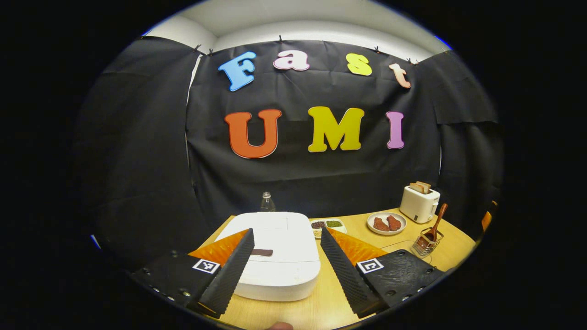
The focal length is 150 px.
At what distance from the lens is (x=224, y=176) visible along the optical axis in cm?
81.3

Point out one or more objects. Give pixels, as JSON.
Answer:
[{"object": "wooden spoon", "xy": [436, 221]}]

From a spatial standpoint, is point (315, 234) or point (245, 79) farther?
point (245, 79)

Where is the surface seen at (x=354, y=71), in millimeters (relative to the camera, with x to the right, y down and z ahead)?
(396, -705, 693)

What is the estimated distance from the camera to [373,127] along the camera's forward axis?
0.799 metres

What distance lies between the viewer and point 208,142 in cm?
77.4

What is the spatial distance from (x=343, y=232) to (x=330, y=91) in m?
0.847

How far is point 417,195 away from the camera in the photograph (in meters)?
0.497

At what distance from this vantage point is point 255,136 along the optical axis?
2.609ft

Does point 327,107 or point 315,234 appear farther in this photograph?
point 327,107

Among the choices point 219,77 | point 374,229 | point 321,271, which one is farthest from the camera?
point 219,77

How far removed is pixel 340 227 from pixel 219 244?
0.606 meters

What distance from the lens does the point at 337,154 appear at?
2.769ft

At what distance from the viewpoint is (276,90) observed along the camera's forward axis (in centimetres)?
74.3

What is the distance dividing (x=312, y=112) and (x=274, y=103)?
223 mm

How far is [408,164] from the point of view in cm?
83.2

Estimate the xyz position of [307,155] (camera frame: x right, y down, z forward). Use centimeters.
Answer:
(8.0, -8.1, 83.8)

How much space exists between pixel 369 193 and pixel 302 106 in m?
0.757
